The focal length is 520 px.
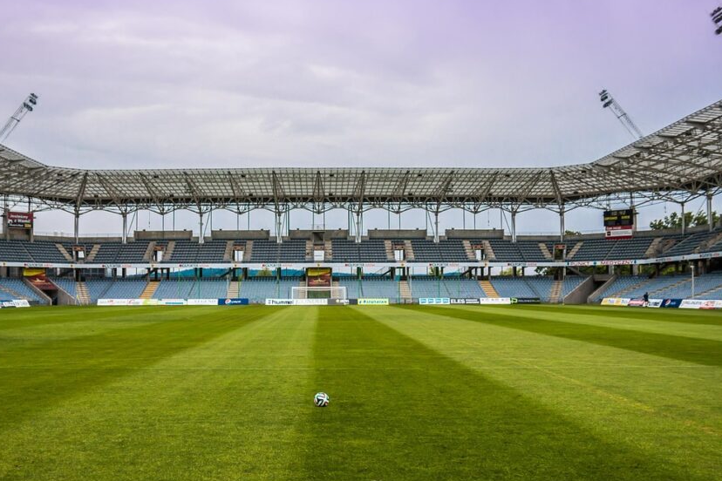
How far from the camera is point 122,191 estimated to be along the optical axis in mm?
65954

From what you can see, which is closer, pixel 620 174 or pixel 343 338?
pixel 343 338

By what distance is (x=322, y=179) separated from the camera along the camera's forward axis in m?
65.0

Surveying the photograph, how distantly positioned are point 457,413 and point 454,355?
6510 mm

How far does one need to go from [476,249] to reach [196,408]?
68.3 meters

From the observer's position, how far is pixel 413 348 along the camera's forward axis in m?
14.9

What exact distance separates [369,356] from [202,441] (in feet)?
25.6

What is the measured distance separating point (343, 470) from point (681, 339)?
664 inches

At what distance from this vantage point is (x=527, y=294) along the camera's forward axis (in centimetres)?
6783

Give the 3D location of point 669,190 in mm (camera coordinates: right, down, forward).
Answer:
(36390, -5830, 65067)

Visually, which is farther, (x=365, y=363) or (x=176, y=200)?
(x=176, y=200)

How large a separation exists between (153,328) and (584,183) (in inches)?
2308

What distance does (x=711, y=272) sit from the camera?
59.5 m

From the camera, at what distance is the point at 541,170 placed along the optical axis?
205 ft

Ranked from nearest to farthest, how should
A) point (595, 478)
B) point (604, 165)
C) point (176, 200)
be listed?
point (595, 478), point (604, 165), point (176, 200)

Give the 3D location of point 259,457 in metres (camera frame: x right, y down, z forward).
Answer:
(-1.06, 2.26, 5.29)

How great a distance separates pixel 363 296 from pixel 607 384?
56.2 meters

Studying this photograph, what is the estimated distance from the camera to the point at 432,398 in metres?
8.23

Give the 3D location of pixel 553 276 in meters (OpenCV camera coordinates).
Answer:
(26.32, 5.09, 73.92)

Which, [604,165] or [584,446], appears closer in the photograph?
[584,446]

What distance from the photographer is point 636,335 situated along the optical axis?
19543 millimetres

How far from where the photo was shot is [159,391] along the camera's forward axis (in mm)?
8566

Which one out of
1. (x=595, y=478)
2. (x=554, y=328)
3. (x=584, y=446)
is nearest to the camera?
(x=595, y=478)
